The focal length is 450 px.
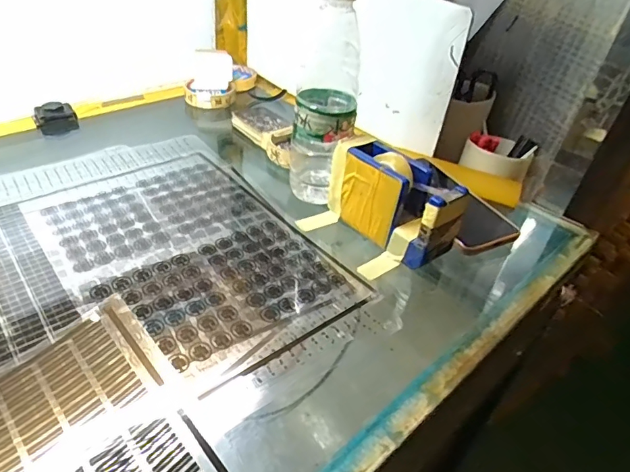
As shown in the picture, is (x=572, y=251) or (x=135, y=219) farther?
(x=572, y=251)

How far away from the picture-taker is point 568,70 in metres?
0.592

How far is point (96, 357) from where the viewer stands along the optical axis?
299 mm

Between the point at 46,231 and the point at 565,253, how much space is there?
21.19 inches

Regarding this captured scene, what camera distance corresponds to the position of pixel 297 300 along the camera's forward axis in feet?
1.296

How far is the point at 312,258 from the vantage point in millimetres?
445

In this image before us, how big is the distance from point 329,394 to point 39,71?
74.5 cm

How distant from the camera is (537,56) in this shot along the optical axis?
62.6 cm

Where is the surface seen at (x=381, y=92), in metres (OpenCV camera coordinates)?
(0.093, -0.205, 0.661)

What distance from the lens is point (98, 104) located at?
0.693 m

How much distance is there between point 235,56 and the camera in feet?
2.828

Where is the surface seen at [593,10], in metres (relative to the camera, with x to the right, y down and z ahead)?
(0.319, -0.260, 0.554)

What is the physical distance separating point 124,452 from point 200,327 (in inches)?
4.42

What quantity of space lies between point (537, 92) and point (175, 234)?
512 mm

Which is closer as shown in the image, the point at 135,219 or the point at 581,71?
the point at 135,219

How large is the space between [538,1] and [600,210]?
0.285 m

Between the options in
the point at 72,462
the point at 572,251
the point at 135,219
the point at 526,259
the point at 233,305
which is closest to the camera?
the point at 72,462

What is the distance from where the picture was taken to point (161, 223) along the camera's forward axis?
463 mm

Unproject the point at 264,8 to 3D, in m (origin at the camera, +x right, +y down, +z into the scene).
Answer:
(-0.088, -0.390, 0.773)

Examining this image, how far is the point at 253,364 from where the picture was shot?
0.340 meters

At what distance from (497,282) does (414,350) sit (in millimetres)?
162

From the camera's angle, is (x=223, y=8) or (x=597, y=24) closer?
(x=597, y=24)

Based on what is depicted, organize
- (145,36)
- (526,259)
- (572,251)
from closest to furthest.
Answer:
(572,251)
(526,259)
(145,36)
